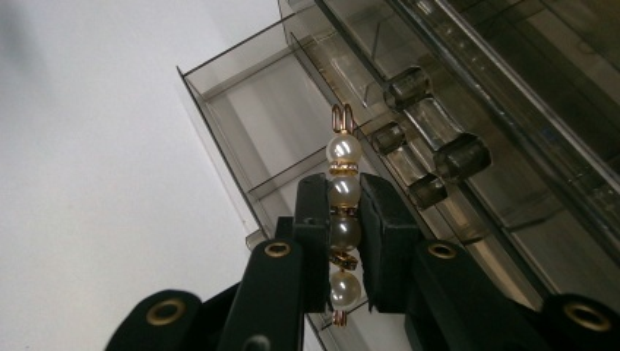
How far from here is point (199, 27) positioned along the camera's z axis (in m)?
0.22

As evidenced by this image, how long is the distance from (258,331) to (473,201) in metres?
0.08

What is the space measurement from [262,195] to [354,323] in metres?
0.08

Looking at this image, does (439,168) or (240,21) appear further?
(240,21)

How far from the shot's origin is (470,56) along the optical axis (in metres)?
0.07

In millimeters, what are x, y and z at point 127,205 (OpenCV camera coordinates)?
(-104, 17, 180)

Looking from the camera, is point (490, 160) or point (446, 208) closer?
point (490, 160)

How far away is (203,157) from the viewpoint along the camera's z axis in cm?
18.6

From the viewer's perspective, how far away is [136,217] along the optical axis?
0.584 feet

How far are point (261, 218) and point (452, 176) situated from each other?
0.11 meters

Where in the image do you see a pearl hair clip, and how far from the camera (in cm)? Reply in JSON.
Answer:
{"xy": [341, 212], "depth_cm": 9.1}

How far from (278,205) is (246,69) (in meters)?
0.09

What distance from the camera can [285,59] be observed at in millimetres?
201

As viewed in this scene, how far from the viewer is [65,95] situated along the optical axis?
20.9cm

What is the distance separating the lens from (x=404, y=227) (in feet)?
0.23

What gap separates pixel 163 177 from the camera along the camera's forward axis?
0.18m

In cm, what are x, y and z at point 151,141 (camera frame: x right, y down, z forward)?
(-9.6, -2.1, 19.2)

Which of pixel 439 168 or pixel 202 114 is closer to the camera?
pixel 439 168
